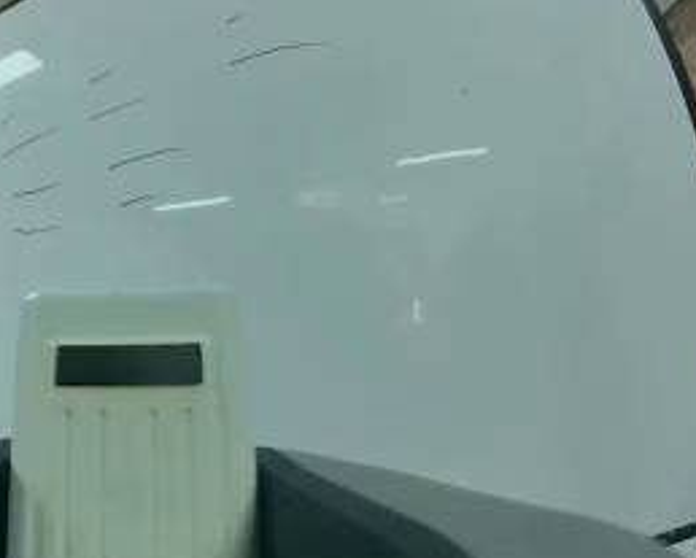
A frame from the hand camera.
* **less depth (the board at pixel (365, 211) vs the cream-white eraser at pixel (133, 524)):** the cream-white eraser
* **sensor-to-surface at (330, 206) distance:** 43.1 centimeters
* **line length the cream-white eraser at pixel (133, 524) to the board at pixel (365, 211):** 38.7 centimeters
* **the surface at (71, 225) observed depth:** 42.5 centimeters
* **direct distance the surface at (330, 206)–the surface at (200, 327):** 35.7 centimeters
